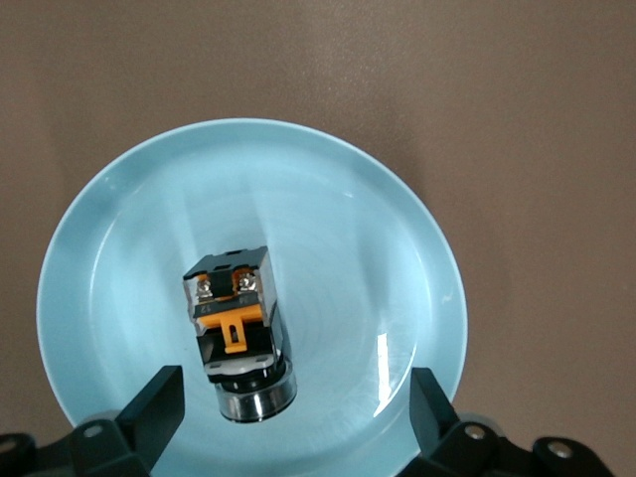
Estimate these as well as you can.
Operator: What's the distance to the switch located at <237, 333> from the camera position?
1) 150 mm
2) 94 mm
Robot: 1) 150 mm
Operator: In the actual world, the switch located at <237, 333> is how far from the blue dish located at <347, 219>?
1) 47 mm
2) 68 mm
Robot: 2) 68 mm
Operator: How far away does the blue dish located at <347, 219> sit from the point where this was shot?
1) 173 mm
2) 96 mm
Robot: 1) 173 mm
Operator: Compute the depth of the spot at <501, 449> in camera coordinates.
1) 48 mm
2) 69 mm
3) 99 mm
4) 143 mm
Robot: 3) 99 mm
